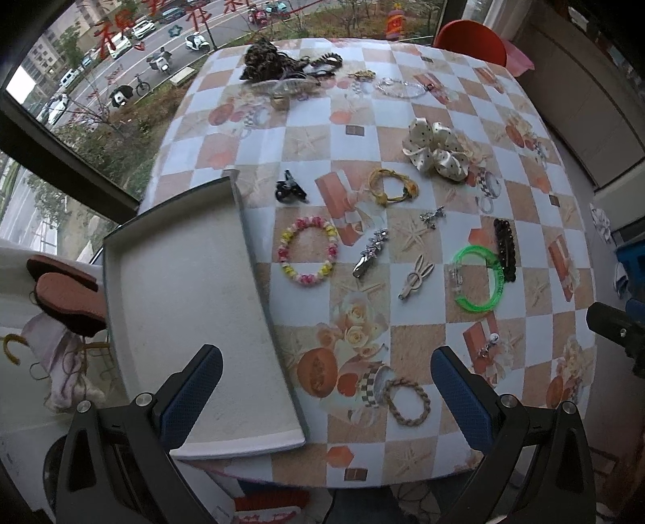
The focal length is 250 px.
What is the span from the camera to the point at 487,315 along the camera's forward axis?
0.808ft

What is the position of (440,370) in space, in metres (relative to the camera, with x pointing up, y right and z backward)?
(-0.043, 0.052, -0.099)

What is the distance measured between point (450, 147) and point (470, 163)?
4.9cm

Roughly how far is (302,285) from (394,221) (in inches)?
4.95

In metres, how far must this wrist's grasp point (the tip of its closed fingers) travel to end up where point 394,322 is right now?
0.140

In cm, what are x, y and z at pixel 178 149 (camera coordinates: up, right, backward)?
(19.5, -22.7, -29.9)

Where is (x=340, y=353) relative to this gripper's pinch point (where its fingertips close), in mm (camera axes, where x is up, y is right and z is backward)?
(-45, 15, -115)

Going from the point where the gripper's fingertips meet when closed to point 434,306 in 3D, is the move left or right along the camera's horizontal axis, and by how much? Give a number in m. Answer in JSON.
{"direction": "right", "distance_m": 0.118}

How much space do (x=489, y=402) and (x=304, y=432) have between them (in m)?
0.192

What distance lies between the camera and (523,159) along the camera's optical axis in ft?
0.938

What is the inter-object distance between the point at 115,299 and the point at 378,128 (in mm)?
425

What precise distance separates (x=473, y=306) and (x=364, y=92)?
34.8 cm

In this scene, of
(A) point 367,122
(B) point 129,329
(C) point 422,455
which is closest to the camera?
(C) point 422,455

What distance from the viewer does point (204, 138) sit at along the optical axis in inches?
11.82

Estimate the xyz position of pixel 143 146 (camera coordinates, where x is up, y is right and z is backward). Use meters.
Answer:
(0.802, -1.132, -1.085)

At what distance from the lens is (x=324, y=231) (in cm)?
27.0

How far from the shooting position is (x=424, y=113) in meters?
0.303

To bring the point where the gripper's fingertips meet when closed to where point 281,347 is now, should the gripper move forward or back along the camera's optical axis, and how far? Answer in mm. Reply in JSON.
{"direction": "forward", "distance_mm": 117}

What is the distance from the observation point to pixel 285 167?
28.7 centimetres

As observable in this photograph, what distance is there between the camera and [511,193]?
0.900 ft

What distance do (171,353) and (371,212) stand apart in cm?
28.6

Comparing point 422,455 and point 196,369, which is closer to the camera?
point 196,369

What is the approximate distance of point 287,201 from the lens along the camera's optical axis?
27.8cm

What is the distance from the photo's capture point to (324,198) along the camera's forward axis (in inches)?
10.94

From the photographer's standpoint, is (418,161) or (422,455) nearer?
(422,455)

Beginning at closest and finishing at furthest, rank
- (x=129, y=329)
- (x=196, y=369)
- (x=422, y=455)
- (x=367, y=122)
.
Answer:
1. (x=196, y=369)
2. (x=422, y=455)
3. (x=129, y=329)
4. (x=367, y=122)
